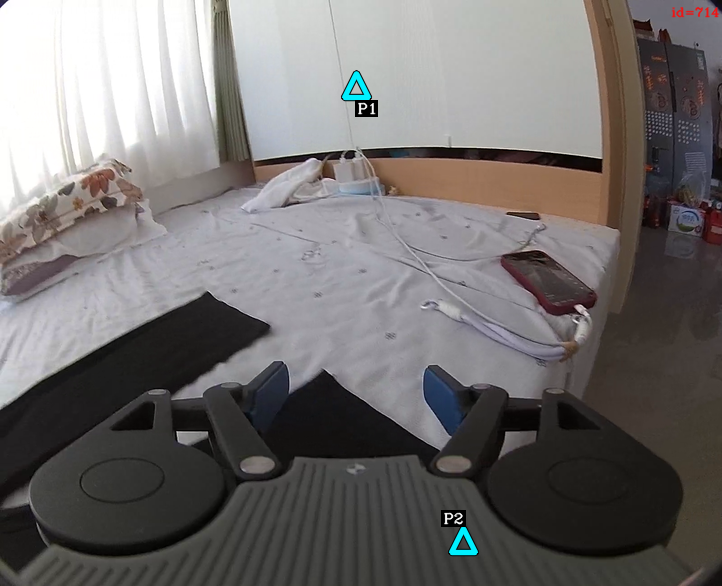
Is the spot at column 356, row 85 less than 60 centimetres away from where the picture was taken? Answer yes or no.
No
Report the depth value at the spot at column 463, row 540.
3.7 centimetres from the camera.
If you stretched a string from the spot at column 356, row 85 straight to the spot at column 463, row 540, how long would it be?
Best guess: 107.9 centimetres.
